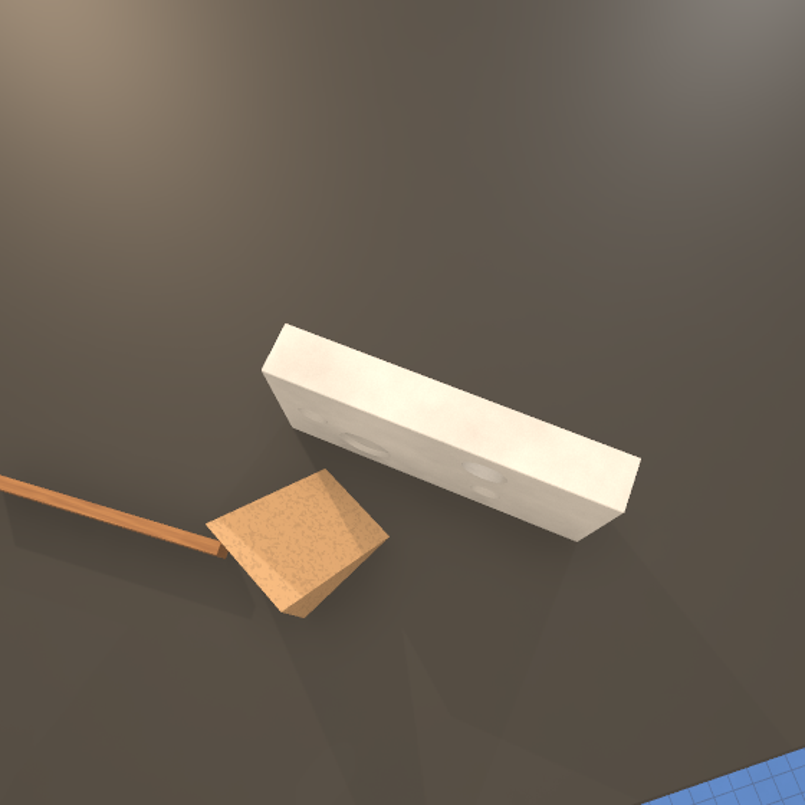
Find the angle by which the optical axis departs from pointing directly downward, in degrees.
19

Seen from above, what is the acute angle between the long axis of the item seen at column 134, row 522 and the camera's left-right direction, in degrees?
16

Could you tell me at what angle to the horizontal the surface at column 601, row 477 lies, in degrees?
0

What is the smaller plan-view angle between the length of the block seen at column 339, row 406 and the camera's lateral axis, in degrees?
22

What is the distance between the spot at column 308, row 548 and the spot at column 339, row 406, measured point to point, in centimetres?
9

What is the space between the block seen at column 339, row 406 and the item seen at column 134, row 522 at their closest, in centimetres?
9

